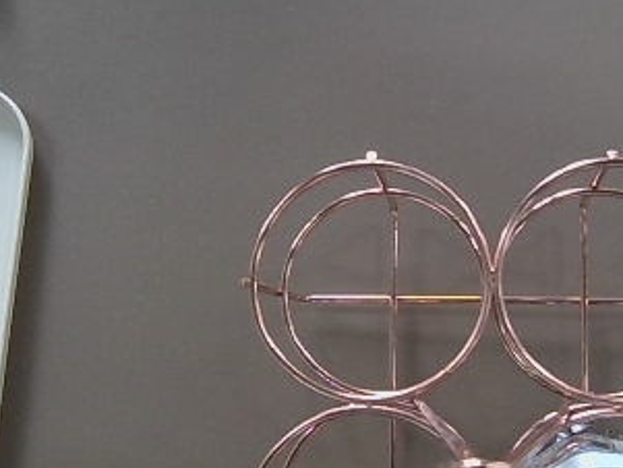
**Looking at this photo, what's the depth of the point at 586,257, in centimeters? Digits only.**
45

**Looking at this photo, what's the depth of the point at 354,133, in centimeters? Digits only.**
48

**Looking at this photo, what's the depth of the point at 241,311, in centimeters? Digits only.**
47

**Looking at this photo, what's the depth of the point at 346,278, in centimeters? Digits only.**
46

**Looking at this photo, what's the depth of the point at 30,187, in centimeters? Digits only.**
49

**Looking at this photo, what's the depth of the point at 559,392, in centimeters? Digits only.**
44

